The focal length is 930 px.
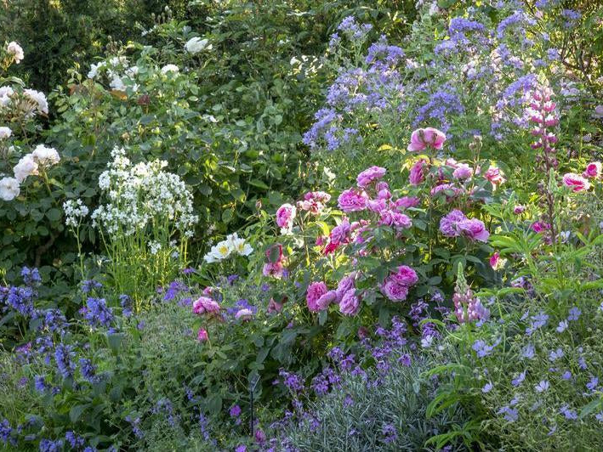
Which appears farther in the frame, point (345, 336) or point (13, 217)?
point (13, 217)

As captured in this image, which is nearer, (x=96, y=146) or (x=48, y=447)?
(x=48, y=447)

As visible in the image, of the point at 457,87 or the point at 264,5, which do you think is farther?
the point at 264,5

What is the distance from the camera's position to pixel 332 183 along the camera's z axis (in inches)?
208

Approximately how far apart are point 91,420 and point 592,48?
4.45m

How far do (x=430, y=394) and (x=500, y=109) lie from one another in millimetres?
2408

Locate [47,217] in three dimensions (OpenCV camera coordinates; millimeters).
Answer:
(-1621, -52, 5935)

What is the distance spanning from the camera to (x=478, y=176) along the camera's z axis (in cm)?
410

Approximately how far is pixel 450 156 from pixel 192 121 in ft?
8.18

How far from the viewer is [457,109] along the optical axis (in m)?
5.05

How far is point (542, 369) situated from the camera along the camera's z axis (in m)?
2.76

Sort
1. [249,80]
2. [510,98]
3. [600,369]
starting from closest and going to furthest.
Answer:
[600,369]
[510,98]
[249,80]

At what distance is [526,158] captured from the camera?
4.95 meters

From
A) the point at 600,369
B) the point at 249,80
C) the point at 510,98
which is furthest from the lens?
the point at 249,80

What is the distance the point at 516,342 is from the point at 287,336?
1.38m

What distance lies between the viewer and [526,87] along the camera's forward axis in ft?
15.9

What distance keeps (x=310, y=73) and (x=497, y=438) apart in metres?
4.80

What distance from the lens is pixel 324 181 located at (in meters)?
5.39

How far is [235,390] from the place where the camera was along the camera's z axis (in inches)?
159

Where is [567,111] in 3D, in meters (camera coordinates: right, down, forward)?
(1.62, -0.70, 5.67)

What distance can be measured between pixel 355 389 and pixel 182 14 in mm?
7210

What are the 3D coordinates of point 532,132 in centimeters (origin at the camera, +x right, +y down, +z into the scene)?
(78, -32, 313)

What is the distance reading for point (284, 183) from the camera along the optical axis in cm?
657
